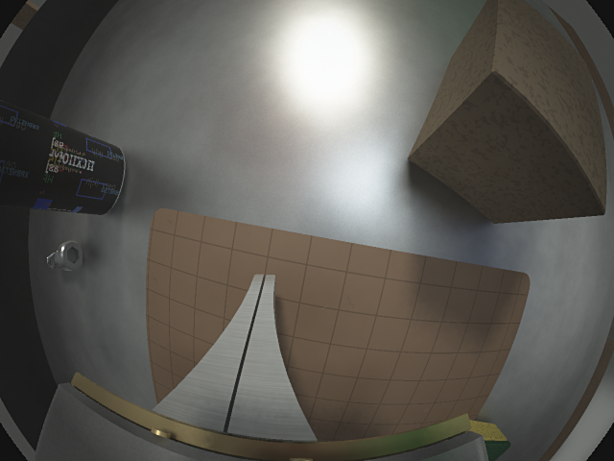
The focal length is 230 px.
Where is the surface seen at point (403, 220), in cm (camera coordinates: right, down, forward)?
(4.7, -0.5, 10.3)

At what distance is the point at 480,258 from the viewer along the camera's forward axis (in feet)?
0.320

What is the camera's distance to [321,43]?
0.355 feet

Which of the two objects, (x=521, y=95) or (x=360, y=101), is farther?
(x=360, y=101)

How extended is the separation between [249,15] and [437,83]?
0.147m

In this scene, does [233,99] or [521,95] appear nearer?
[521,95]

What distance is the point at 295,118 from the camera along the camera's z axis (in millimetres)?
109

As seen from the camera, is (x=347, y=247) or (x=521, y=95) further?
(x=347, y=247)

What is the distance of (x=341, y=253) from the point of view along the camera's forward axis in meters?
0.104

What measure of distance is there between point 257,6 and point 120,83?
142 mm

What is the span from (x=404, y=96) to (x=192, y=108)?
0.128 m

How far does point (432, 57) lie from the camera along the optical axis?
101 mm

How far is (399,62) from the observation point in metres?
0.103

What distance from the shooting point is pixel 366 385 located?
0.330 feet

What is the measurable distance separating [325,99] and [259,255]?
0.089m

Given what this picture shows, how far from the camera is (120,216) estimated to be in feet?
0.392

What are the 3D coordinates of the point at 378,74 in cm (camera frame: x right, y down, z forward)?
(4.2, -9.1, 10.5)
